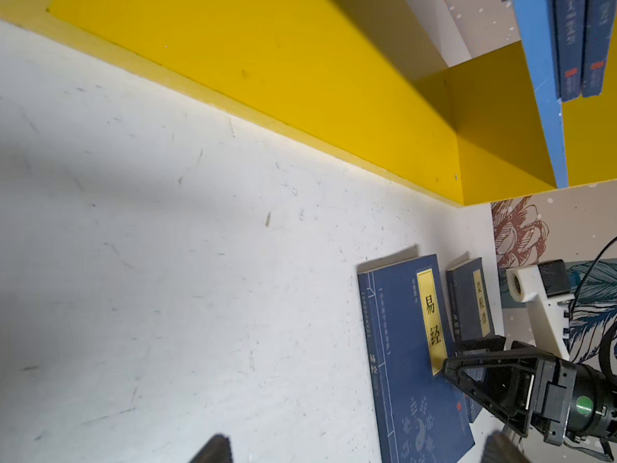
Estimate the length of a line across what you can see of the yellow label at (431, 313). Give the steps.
Physical size: about 9.3 cm
Edges: (424, 271), (441, 370)
Size in the image = sqrt((441 - 424)^2 + (370 - 271)^2) = 100 px
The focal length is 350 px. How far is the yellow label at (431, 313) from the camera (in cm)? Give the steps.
Depth = focal length * physical size / size in the image = 350 * 9.3 / 100 = 32.6 cm
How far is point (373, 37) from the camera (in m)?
0.31
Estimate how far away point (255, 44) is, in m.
0.18
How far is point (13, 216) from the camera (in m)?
0.10
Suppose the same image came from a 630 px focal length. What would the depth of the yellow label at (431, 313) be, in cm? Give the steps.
Depth = focal length * physical size / size in the image = 630 * 9.3 / 100 = 58.6 cm
